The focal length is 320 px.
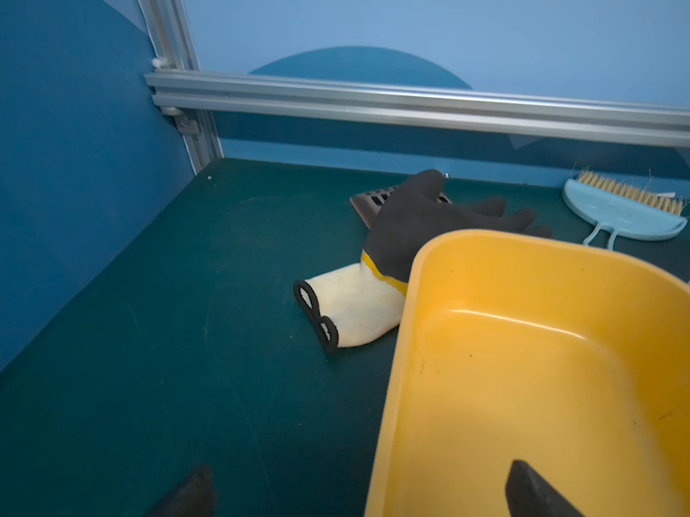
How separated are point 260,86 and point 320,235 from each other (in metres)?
0.187

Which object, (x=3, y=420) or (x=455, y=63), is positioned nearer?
(x=3, y=420)

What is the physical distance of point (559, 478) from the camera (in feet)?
0.489

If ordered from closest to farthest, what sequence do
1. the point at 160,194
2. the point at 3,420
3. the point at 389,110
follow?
the point at 3,420 → the point at 389,110 → the point at 160,194

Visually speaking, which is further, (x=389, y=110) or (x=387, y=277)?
(x=389, y=110)

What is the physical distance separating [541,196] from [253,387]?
35.6cm

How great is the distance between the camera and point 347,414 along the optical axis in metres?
0.180

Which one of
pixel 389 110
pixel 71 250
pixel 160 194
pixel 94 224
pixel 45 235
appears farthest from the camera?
pixel 160 194

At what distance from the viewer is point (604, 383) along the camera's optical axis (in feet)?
0.612

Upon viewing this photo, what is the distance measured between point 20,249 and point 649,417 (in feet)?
1.435

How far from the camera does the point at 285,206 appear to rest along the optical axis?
345 millimetres

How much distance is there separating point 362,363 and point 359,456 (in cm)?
5.4

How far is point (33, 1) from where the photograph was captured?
0.870ft

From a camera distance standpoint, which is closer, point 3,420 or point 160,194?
point 3,420

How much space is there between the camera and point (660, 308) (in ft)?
0.566

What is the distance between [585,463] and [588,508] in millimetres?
21

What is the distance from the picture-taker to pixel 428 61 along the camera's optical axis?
374 mm

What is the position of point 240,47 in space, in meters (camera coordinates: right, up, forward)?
(-0.123, 0.235, 0.405)

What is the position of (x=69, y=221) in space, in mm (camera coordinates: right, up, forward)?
(-239, 29, 293)

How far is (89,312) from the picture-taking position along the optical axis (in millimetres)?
247

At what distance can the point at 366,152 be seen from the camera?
43.2 centimetres

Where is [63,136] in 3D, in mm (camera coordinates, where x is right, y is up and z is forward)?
(-236, 96, 288)

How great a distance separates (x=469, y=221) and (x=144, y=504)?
10.84 inches
